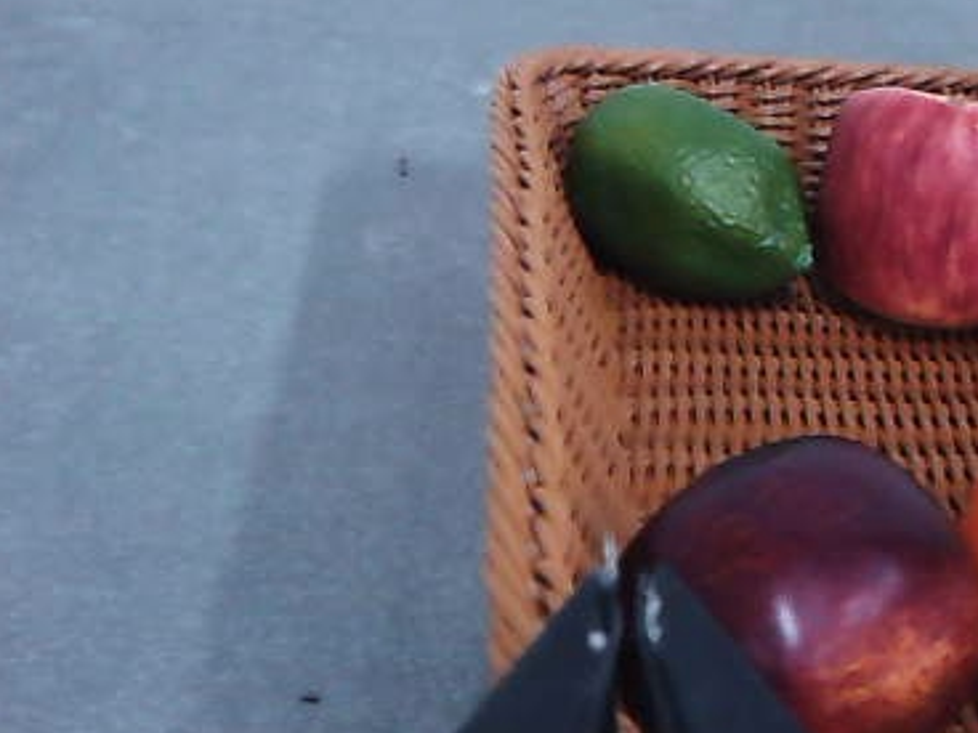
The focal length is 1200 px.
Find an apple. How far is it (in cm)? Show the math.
Pixel: (939, 192)
Opposite edges: (926, 325), (952, 98)
Apparent size = √((952 − 926)² + (325 − 98)²) = 228 px
True size ≈ 6.5 cm
Distance from the camera = focal length × true size ÷ apparent size = 1200 × 6.5 ÷ 228 = 34.2 cm
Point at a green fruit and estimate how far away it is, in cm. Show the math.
Pixel: (686, 197)
Opposite edges: (571, 141), (811, 261)
Apparent size = √((811 − 571)² + (261 − 141)²) = 268 px
True size ≈ 8.2 cm
Distance from the camera = focal length × true size ÷ apparent size = 1200 × 8.2 ÷ 268 = 36.7 cm
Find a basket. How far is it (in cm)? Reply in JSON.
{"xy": [625, 386], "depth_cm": 33.6}
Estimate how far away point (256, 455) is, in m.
0.317
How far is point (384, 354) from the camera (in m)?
0.360
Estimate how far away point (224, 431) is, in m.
0.323
